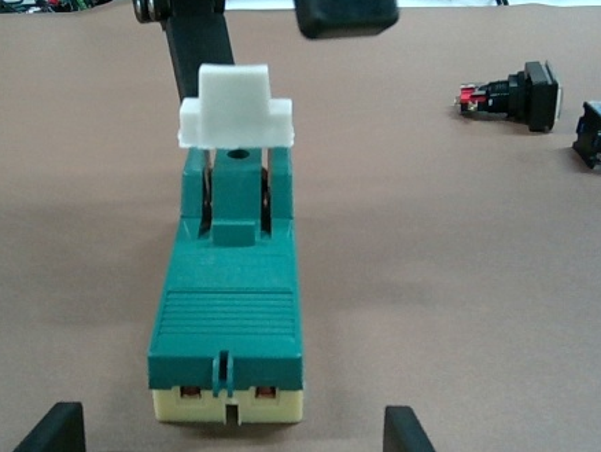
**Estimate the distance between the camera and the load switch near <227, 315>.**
Roughly 15.5 centimeters.

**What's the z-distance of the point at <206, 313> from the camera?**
Roughly 15.5 centimeters.

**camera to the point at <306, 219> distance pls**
Roughly 26.0 centimeters.

